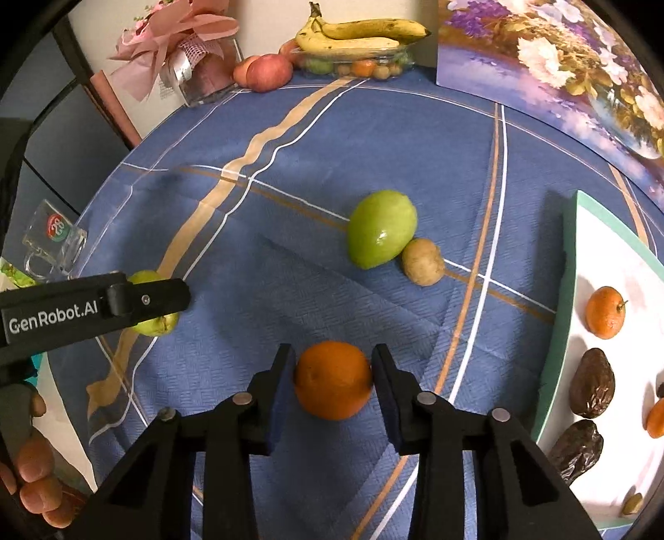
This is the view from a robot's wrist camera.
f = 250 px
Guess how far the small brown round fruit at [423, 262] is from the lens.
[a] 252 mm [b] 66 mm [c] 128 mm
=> c
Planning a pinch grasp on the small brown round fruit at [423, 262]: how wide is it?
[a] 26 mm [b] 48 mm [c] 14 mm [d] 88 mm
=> a
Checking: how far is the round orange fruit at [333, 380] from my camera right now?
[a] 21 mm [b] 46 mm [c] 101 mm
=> c
